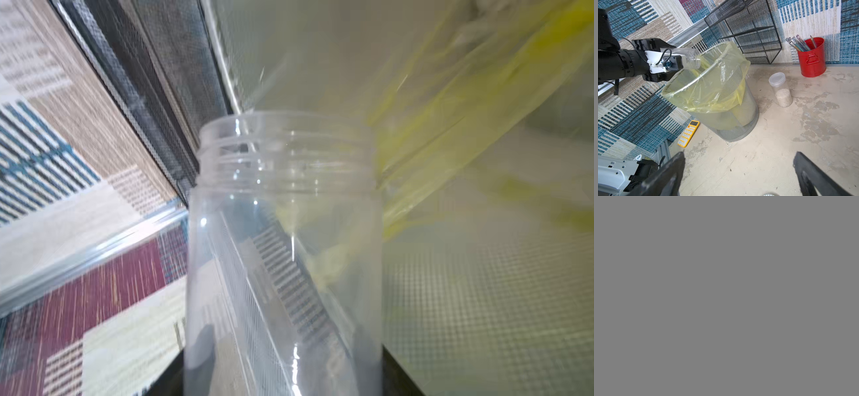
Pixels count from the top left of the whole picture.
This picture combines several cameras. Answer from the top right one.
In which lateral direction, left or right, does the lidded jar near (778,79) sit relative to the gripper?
right
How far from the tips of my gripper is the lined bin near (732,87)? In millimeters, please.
235 millimeters
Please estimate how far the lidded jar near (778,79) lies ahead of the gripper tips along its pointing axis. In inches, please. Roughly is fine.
12 inches
